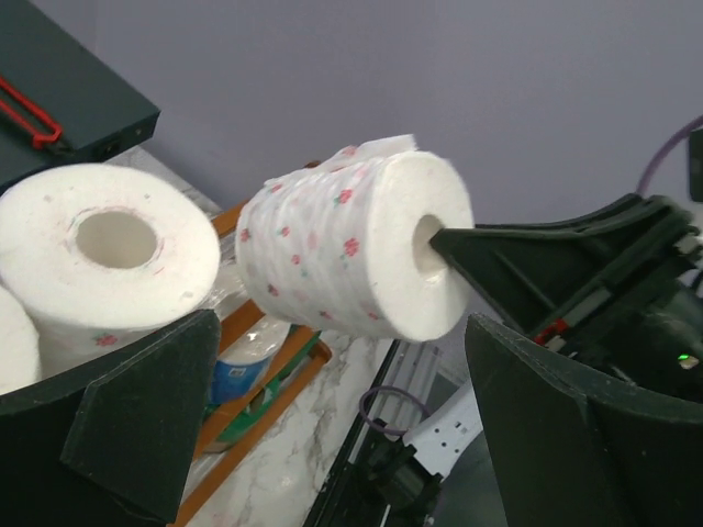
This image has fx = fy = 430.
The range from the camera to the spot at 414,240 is 0.253 metres.
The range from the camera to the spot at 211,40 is 0.651 metres.
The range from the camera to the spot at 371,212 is 0.205 metres.
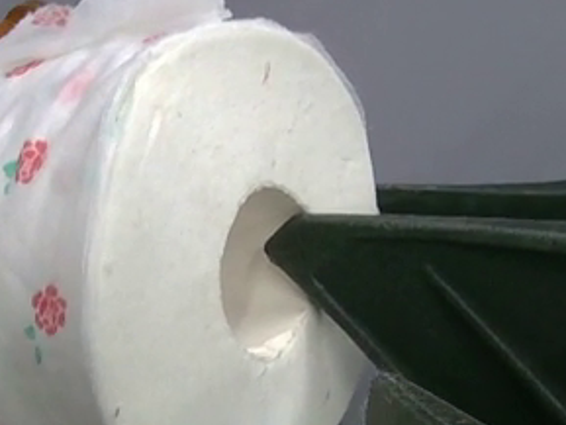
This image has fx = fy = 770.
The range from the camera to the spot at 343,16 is 0.560 metres.
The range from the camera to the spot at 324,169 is 0.188 metres.
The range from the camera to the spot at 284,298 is 0.192 metres.
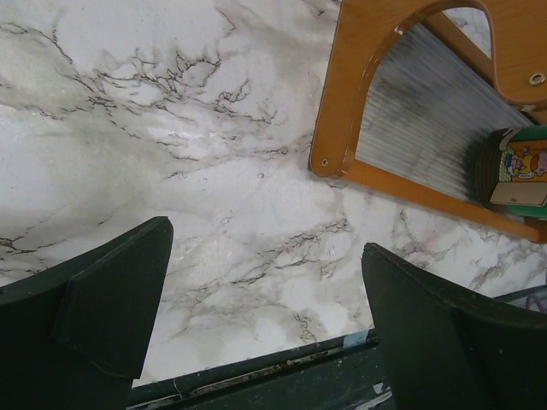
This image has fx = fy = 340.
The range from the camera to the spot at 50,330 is 0.074 metres.
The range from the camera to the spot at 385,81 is 0.317 metres.
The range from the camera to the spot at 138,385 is 0.224 metres.
